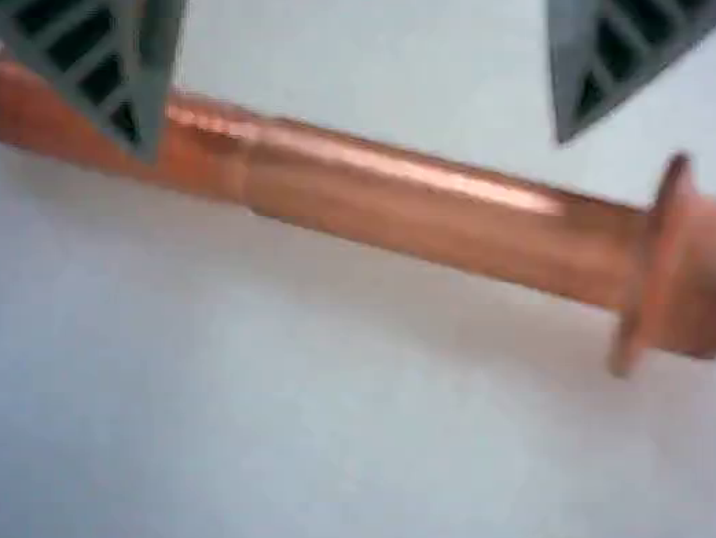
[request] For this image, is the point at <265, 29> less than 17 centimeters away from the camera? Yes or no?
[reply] yes
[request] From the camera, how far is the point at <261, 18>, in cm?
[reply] ~13.5 centimeters
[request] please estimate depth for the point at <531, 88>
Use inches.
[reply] ~5.1 inches
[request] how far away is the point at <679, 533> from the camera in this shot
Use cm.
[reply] ~18.6 centimeters
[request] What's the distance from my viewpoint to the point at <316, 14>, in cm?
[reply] ~13.3 centimeters
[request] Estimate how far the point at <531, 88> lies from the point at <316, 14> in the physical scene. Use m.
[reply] ~0.048 meters
